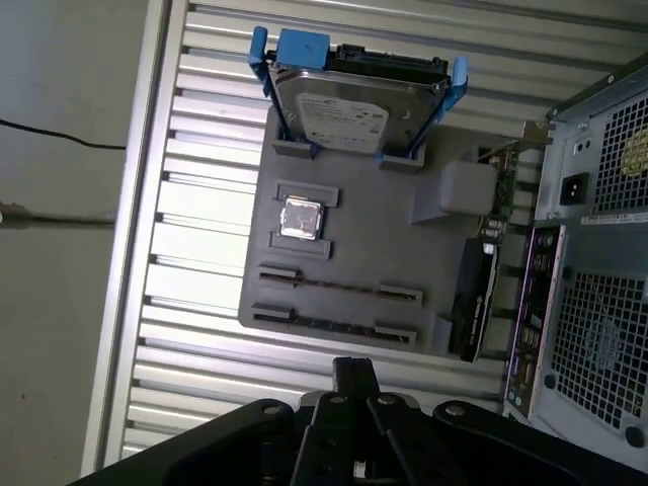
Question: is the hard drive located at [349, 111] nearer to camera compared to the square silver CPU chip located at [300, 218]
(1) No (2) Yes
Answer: (2)

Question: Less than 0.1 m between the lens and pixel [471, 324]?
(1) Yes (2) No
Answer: (2)

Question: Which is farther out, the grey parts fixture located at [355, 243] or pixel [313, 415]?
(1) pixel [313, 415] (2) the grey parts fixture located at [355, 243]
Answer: (2)

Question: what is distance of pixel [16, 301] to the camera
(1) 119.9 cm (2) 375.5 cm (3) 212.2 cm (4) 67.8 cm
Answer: (1)

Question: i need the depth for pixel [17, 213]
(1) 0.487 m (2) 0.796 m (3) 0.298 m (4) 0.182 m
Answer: (1)

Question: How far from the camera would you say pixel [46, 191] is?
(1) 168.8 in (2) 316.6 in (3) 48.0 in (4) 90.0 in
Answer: (3)

